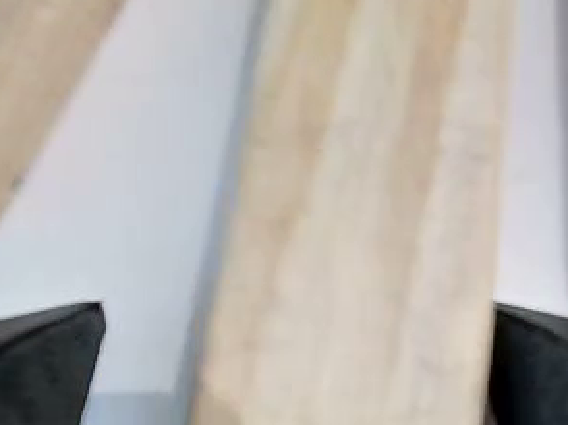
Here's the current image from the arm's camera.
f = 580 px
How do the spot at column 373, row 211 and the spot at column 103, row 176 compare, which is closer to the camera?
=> The spot at column 373, row 211
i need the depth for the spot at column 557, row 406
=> 73 mm
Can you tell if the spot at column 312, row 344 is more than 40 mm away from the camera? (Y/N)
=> Y
